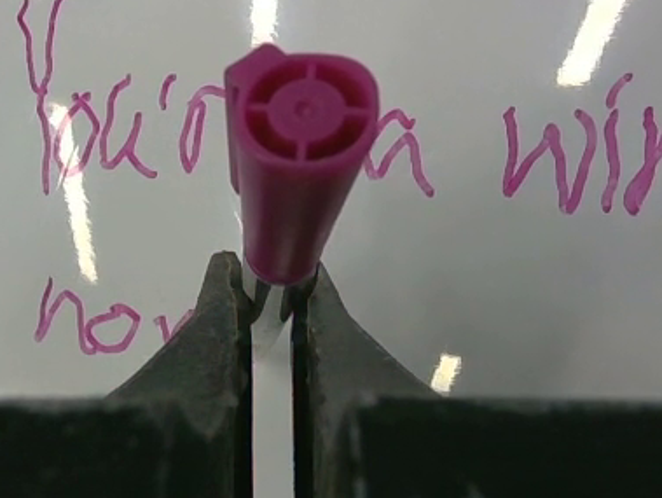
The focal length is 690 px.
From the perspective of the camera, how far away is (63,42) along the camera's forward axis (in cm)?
21.5

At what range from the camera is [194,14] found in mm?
202

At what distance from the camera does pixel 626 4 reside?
17.3cm

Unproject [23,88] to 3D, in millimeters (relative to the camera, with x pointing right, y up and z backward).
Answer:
(-105, 55, -222)

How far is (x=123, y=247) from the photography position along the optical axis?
221mm

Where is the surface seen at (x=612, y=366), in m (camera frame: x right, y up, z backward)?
(0.074, -0.030, -0.187)

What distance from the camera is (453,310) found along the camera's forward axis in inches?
7.70

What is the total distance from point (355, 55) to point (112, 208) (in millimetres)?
94

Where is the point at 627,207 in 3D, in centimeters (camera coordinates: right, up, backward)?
(7.6, 1.1, -18.0)

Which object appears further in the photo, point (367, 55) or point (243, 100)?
point (367, 55)

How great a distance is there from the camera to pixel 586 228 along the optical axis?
0.603 feet

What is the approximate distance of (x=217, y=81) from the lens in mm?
204

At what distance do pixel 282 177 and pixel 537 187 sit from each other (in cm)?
13.5

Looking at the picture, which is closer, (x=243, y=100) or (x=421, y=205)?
(x=243, y=100)

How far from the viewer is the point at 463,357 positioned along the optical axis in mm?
197

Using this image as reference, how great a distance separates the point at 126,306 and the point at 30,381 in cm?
5.0

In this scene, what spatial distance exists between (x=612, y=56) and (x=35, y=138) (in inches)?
7.07

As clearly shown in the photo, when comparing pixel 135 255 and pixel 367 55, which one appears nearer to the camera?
pixel 367 55

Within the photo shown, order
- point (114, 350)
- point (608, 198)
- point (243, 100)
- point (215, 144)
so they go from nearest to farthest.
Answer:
point (243, 100) < point (608, 198) < point (215, 144) < point (114, 350)

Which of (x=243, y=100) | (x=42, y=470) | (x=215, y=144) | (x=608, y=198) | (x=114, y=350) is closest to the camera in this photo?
(x=42, y=470)

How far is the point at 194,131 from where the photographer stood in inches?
8.20

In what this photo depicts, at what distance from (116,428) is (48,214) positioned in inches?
8.14
